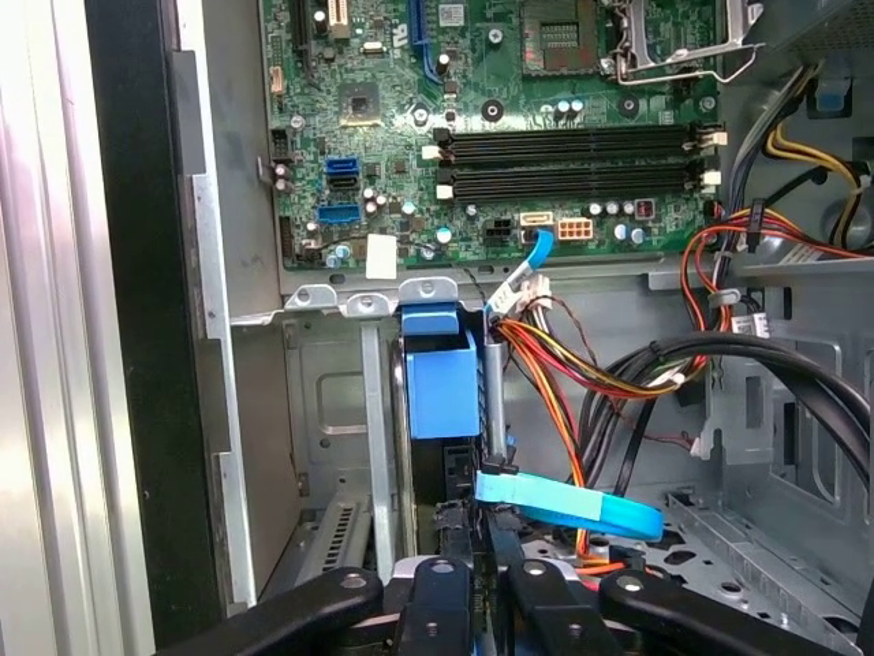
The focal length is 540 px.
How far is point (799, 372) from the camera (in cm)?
22.3
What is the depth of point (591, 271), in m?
0.318
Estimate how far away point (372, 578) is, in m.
0.107
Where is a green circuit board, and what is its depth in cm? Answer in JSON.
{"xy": [395, 123], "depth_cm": 29.9}
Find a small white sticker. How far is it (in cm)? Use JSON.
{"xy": [381, 254], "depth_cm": 25.8}
